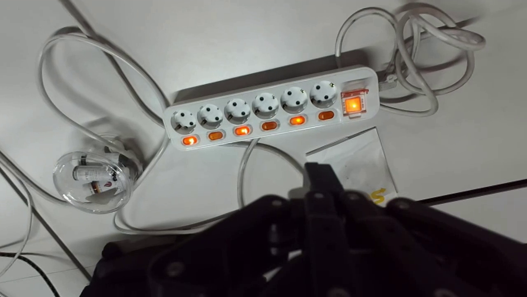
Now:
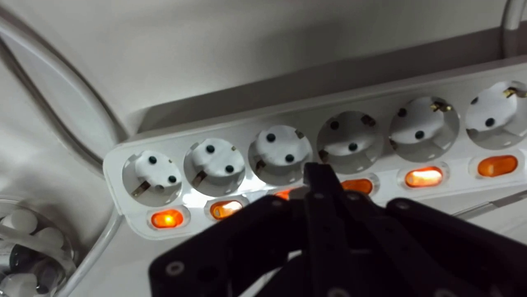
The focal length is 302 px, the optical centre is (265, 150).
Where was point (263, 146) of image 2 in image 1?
[231, 107]
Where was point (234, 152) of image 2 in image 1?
[218, 110]
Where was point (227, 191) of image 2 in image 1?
[215, 127]
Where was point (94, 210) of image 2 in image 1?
[152, 141]
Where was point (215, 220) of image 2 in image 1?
[211, 141]
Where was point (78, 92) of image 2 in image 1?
[148, 84]
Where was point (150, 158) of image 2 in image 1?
[181, 113]
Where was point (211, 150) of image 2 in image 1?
[208, 109]
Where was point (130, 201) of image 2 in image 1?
[174, 132]
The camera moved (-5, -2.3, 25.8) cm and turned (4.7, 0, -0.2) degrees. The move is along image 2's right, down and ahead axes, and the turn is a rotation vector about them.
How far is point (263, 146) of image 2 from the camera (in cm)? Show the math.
Same point in image 1: (231, 107)
Lens distortion: small
With the camera's turn undone = (231, 107) rotated by (-4.7, 0, 0.2) degrees = (231, 132)
Parallax in x = 231 - 263 = -32 px
Pixels from centre = 231 - 265 = -34 px
Depth = (focal length × move right - pixels from centre × move ahead) / parallax = (302 × (-5) - (-34) × 25.8) / (-32) = (-1510 - (-877.2)) / (-32) = -632.8 / (-32) = 19.8 cm
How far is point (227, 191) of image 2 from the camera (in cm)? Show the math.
Same point in image 1: (215, 127)
Lens distortion: small
With the camera's turn undone = (215, 127) rotated by (-4.7, 0, 0.2) degrees = (215, 152)
Parallax in y = 152 - 191 = -39 px
Pixels from centre = 152 - 150 = 2 px
Depth = (focal length × move down - pixels from centre × move ahead) / parallax = (302 × (-2.3) - 2 × 25.8) / (-39) = (-694.6 - 51.6) / (-39) = -746.2 / (-39) = 19.1 cm
